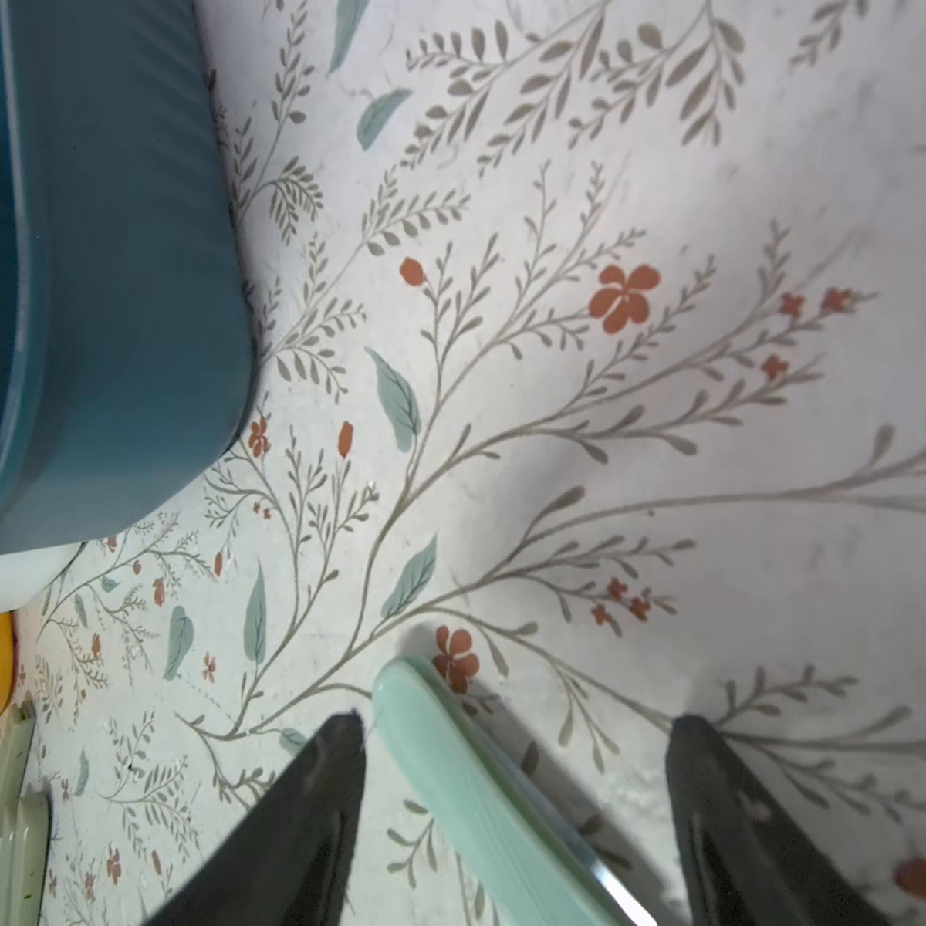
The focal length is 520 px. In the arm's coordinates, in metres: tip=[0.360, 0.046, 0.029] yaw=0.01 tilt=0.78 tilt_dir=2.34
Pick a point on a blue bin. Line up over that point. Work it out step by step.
Blue bin: pixel (71, 336)
Going straight down, the gripper lands at: (573, 709)
Offset right in the picture ≈ -0.107 m
Offset up in the picture ≈ 0.079 m
Picture right, in the arm's axes = (cos(yaw), sin(yaw)) = (cos(0.01), sin(0.01)) = (1.000, 0.010)
Picture up, in the arm's axes = (-sin(yaw), cos(yaw)) = (-0.010, 1.000)
Move = offset right * picture right + offset up * picture up = -0.107 * (1.000, 0.010) + 0.079 * (-0.010, 1.000) = (-0.108, 0.078) m
New position = tip + move = (0.360, 0.046) + (-0.108, 0.078) = (0.252, 0.124) m
Distance to move = sqrt((-0.108)^2 + 0.078^2) = 0.133 m
Lined up to begin with (within 0.02 m)? 0.133 >= 0.02, so no
